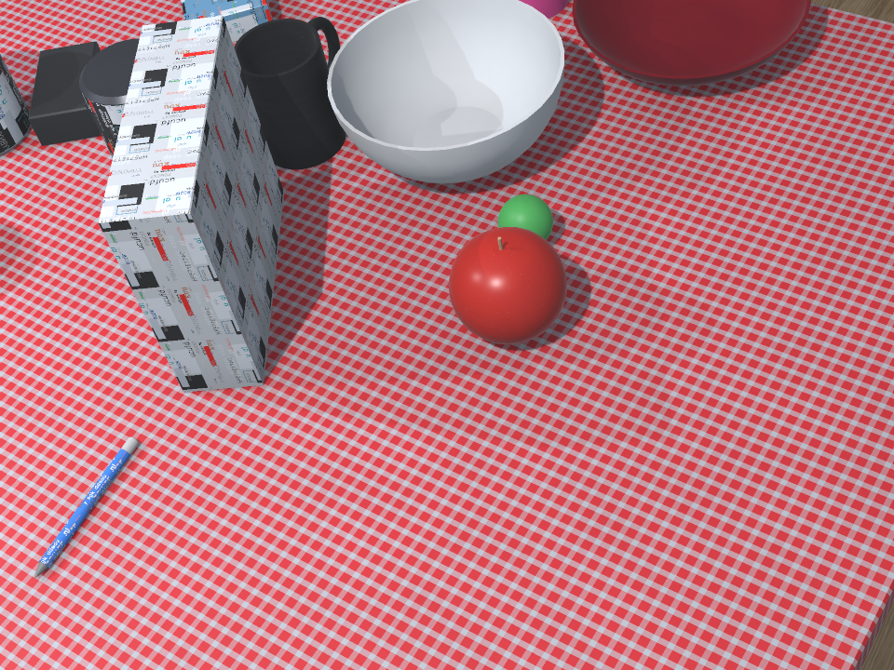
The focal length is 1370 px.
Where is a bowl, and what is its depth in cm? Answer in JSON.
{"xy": [448, 87], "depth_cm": 110.4}
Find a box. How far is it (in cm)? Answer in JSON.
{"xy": [196, 205], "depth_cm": 83.3}
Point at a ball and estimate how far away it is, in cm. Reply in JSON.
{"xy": [527, 215], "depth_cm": 96.5}
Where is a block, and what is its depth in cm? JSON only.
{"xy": [61, 96], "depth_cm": 113.8}
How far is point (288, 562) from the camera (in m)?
0.86
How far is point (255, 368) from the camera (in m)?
0.94
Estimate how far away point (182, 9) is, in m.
1.24
